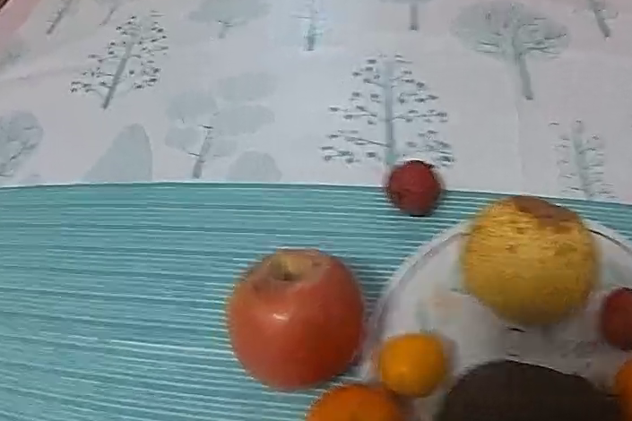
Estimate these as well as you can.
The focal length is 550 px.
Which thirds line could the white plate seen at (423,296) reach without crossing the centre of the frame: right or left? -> right
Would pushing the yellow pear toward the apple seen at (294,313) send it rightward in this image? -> no
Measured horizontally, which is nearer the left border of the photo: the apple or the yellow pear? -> the apple
